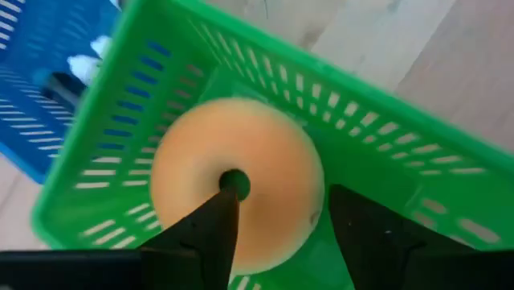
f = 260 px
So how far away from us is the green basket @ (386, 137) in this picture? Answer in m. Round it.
0.10 m.
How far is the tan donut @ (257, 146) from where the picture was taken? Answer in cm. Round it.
11 cm.
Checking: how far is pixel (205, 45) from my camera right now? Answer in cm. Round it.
12 cm.
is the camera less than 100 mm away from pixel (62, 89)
No.
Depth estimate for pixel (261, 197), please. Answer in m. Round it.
0.11 m.
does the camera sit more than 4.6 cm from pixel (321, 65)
Yes.
